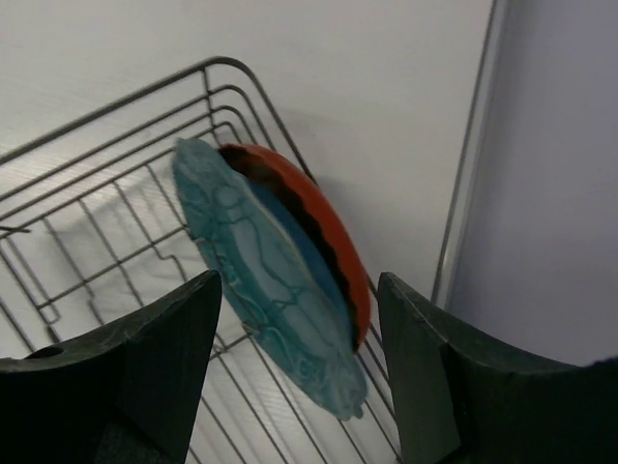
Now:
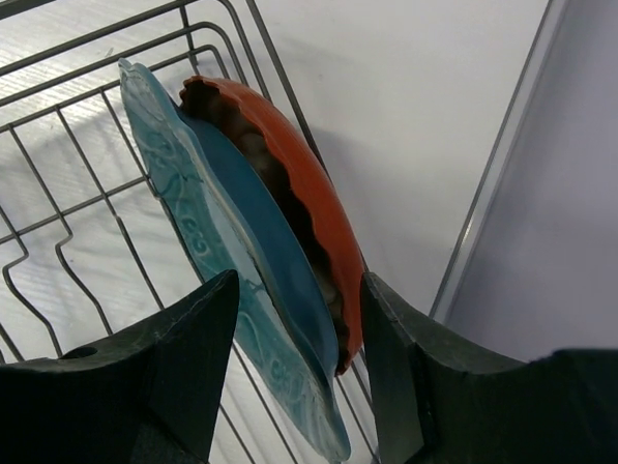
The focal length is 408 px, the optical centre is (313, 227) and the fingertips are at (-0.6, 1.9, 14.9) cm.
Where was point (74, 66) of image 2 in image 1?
[125, 150]
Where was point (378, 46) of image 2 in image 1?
[356, 107]
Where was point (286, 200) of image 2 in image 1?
[303, 217]
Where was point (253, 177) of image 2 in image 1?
[280, 203]
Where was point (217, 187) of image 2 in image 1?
[268, 213]
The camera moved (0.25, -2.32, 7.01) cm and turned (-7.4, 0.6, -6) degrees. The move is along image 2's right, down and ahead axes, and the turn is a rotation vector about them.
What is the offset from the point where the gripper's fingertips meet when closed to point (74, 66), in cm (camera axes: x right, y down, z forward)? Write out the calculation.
Match in image 1: (125, 150)
Lens distortion: small
Without the rotation = (125, 150) rotated by (7.4, -0.6, 6) degrees = (125, 73)
Shift in x = 125 - 74 = 51 px
Pixels from centre = 125 - 313 = -188 px
Depth = (focal length × move right - pixels from centre × move ahead) / shift = (408 × 0.25 - (-188) × 7.01) / 51 = (102 - (-1317.88)) / 51 = 1419.88 / 51 = 27.8 cm
Right of the camera ≈ -16.6 cm
Down from the camera ≈ -11.1 cm
From the fingertips = (right, down, depth) - fingertips = (-16.6, -11.1, 27.8) - (-0.6, 1.9, 14.9) = (-16.0, -13.0, 12.9) cm
Between the fingers? no
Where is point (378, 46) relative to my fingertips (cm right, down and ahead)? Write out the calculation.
Match in image 1: (356, 107)
Lens distortion: small
Without the rotation = (356, 107) rotated by (7.4, -0.6, 6) degrees = (369, 53)
Shift in x = 369 - 378 = -9 px, too small to triangulate
Estimated depth ≈ 29.4 cm
Right of the camera ≈ 4.7 cm
Down from the camera ≈ -13.2 cm
From the fingertips = (right, down, depth) - fingertips = (4.7, -13.2, 29.4) - (-0.6, 1.9, 14.9) = (5.3, -15.1, 14.5) cm
Between the fingers? no
